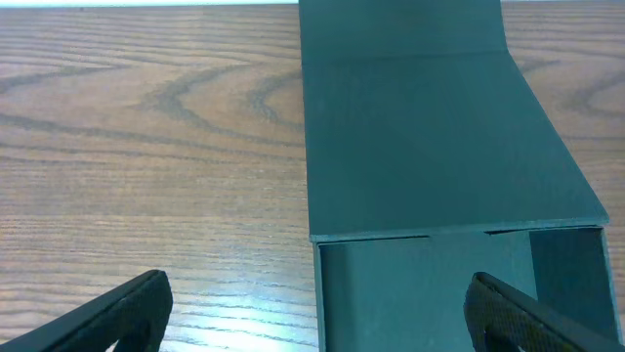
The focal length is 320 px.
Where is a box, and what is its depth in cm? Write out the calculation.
Position in the image: (452, 196)
Edges: (308, 179), (575, 164)
Size in the image = sqrt((575 - 308)^2 + (179 - 164)^2) = 267 px
Actual size: about 19.4 cm
Depth = focal length * actual size / size in the image = 320 * 19.4 / 267 = 23.3 cm
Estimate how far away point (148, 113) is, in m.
0.31
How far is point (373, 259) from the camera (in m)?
0.28
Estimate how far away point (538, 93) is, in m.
0.30
